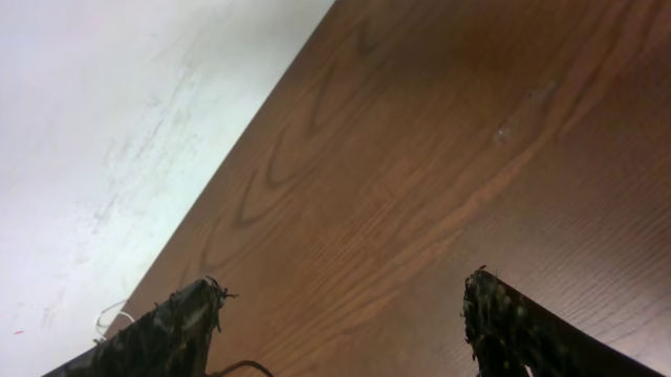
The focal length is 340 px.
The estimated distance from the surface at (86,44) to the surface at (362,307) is 428 mm.
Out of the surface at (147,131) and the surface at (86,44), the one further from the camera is the surface at (147,131).
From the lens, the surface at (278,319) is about 506 mm away.
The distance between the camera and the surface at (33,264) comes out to 487 mm.
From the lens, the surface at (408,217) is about 421 mm away.
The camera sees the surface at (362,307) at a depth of 442 mm.
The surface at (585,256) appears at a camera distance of 332 mm.
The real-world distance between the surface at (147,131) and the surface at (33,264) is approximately 264 mm.
